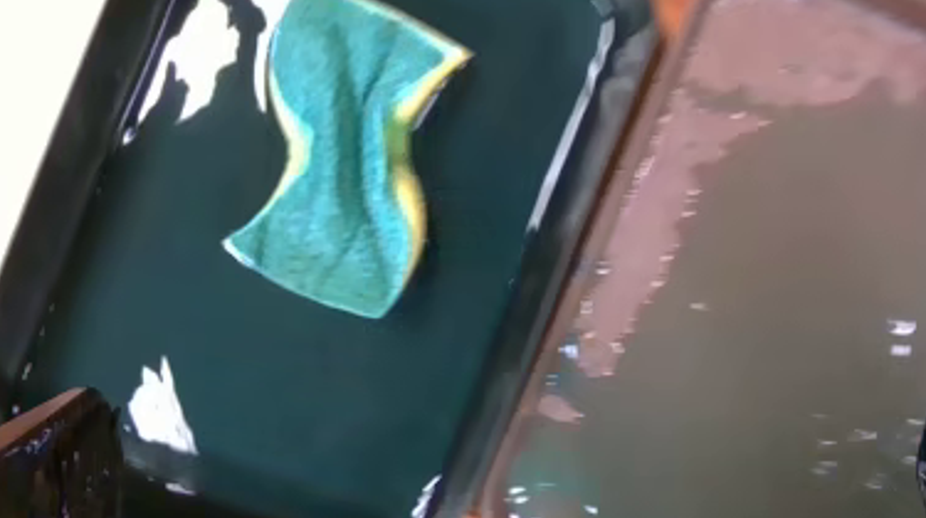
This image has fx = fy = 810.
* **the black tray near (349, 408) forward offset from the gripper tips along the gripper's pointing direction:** 17.8 centimeters.
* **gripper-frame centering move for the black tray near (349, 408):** Left 7.0 centimeters; down 17.0 centimeters.
